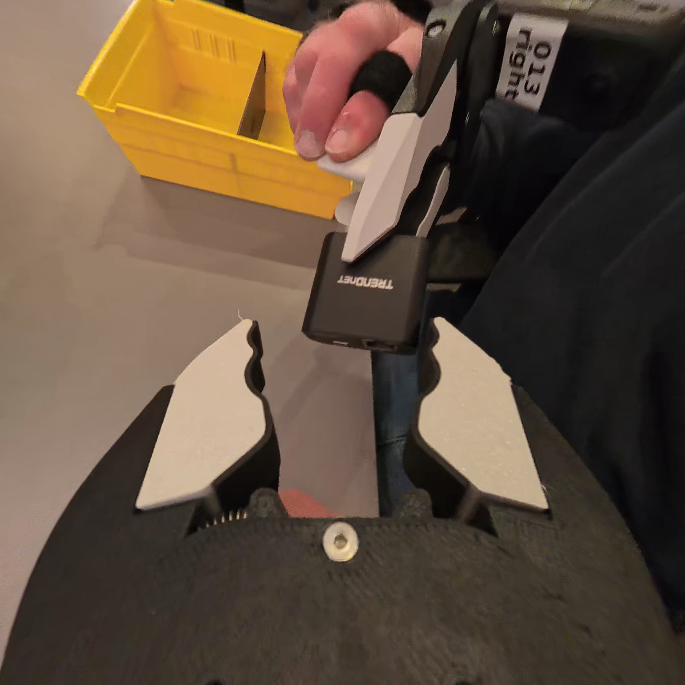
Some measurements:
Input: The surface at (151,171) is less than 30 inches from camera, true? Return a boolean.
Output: True
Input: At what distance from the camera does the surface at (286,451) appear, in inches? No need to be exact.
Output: 12 inches.
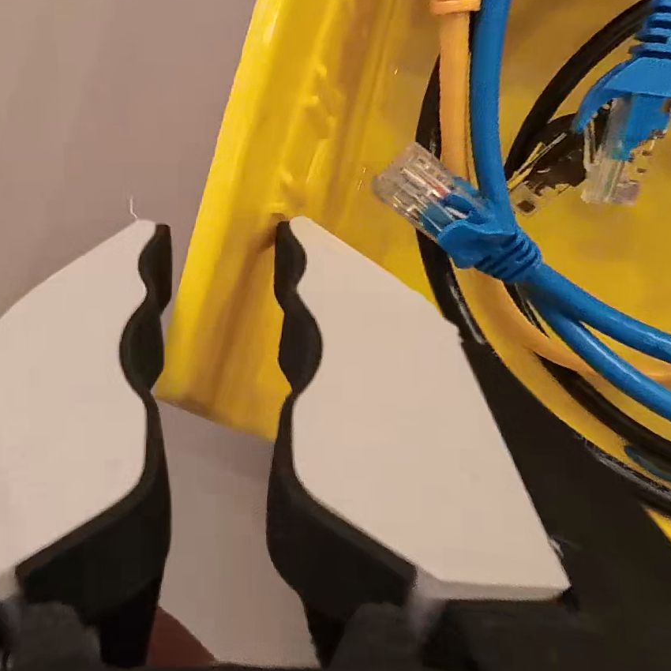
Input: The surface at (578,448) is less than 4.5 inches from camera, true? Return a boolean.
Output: True
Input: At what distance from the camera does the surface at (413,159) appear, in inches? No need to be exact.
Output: 5 inches.
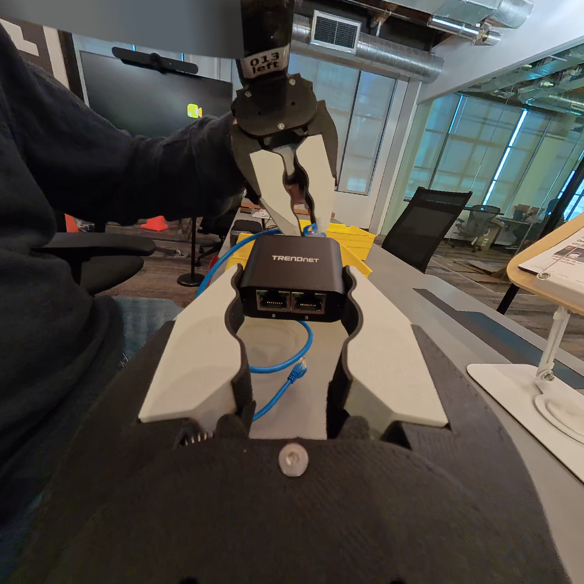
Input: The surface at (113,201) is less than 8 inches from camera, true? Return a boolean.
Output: False
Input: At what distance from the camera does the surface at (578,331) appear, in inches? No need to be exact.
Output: 90 inches.
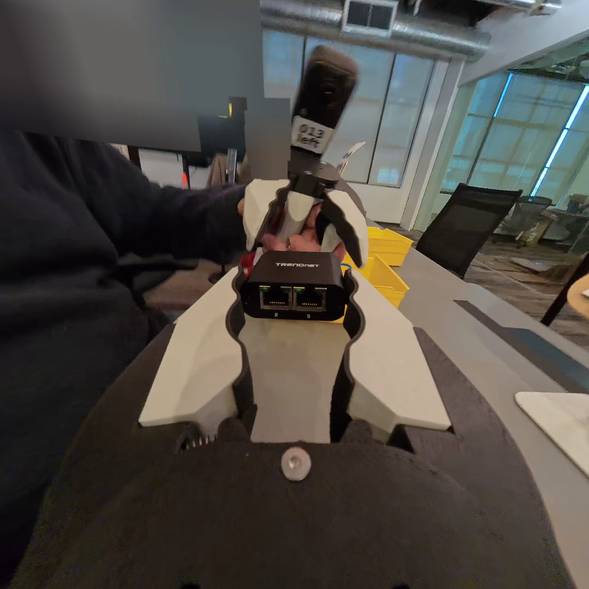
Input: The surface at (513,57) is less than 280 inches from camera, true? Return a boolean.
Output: True
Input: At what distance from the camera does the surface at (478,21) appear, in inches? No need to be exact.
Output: 144 inches.
